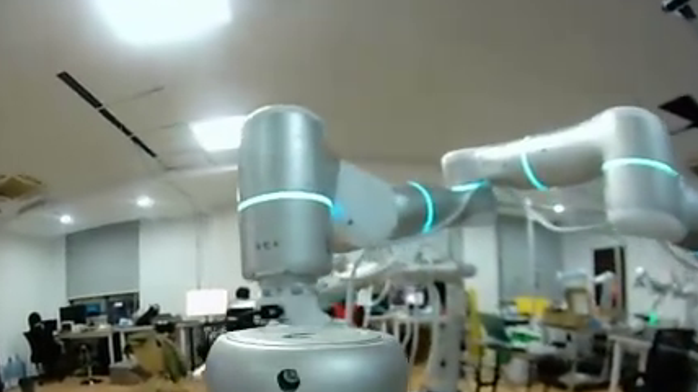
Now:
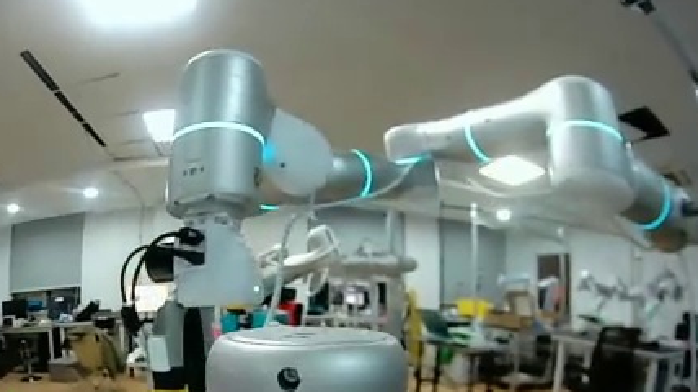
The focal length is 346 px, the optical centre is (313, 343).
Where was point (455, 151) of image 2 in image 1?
[512, 177]
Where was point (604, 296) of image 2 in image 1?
[659, 294]
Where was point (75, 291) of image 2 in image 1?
[134, 296]
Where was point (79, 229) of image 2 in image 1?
[134, 236]
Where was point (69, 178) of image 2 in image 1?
[121, 189]
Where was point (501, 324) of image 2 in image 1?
[559, 323]
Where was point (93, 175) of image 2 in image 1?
[146, 185]
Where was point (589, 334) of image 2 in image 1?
[645, 333]
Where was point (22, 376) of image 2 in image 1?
[82, 379]
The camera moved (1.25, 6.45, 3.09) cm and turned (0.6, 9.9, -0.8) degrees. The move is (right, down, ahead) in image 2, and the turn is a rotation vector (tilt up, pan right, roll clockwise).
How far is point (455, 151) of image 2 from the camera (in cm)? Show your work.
In image 1: (512, 177)
Lens distortion: too large to triangulate
Estimated depth ≈ 52.3 cm
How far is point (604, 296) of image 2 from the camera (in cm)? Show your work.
In image 1: (659, 294)
Lens distortion: too large to triangulate
Estimated depth ≈ 237.1 cm
